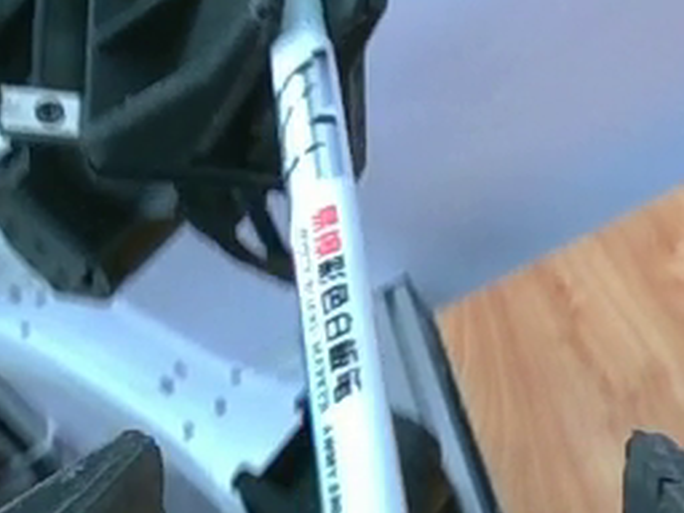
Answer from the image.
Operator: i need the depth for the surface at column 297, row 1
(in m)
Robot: approximately 0.181 m
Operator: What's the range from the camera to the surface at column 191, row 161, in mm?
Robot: approximately 236 mm
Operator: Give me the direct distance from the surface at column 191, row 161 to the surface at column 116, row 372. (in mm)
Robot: approximately 330 mm
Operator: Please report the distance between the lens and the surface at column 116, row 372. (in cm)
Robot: approximately 54.8 cm
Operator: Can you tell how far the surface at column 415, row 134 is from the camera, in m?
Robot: approximately 0.788 m
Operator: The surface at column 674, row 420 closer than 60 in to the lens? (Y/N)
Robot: Y
